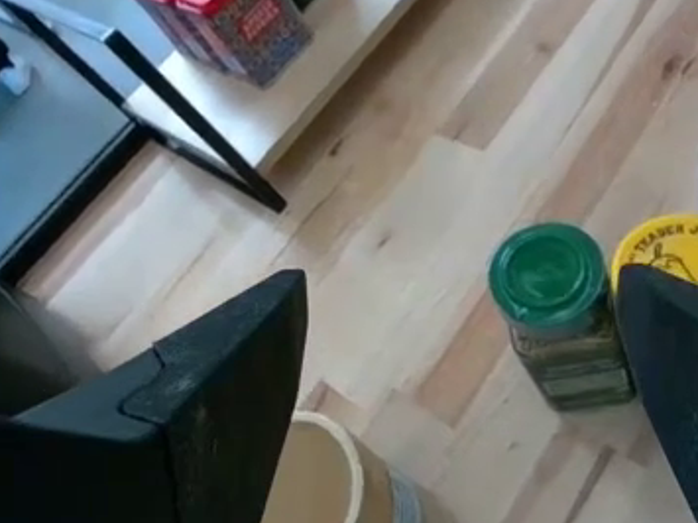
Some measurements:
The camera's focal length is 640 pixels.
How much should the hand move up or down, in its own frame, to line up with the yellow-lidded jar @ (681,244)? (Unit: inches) 1.7 in down
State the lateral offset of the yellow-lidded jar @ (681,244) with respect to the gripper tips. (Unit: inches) 3.6 in right
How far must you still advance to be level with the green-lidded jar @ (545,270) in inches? 4.8 in
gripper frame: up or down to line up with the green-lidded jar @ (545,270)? down
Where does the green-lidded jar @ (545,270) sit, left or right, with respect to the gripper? right
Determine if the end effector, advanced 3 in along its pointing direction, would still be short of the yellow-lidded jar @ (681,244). yes
